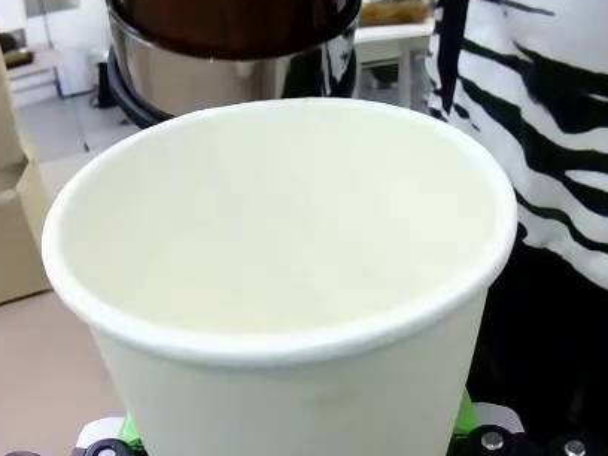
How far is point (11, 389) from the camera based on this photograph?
31.7 centimetres

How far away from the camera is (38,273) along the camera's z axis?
41.3 centimetres

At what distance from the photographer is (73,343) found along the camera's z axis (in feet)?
1.182

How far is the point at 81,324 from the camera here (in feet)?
1.248

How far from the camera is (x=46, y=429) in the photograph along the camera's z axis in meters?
0.284

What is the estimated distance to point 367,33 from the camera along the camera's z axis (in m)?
1.624

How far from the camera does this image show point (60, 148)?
11.135 ft

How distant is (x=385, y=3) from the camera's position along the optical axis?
6.026 feet

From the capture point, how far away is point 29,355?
1.145ft
